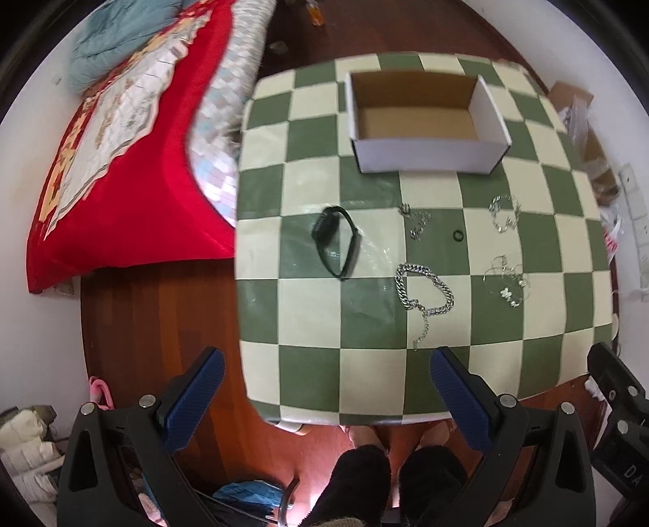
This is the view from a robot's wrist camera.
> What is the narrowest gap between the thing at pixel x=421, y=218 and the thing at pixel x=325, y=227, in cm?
5.5 cm
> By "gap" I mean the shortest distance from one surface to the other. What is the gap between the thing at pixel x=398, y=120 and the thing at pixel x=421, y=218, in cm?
4.0 cm
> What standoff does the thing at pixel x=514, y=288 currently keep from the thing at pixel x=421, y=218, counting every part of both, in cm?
8.8 cm
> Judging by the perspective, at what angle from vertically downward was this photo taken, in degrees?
16°
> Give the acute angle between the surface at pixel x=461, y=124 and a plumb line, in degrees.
90°
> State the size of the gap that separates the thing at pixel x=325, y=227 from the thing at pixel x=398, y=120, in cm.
5.4 cm
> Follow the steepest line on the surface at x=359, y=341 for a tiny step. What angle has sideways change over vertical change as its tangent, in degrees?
90°
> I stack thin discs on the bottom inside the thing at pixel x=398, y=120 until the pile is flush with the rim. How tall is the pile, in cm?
6.9 cm
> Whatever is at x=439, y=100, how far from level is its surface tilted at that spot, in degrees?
85°
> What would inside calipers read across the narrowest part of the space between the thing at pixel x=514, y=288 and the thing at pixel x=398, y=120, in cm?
10.4 cm
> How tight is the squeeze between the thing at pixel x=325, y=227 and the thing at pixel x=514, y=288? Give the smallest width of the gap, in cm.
15.2 cm
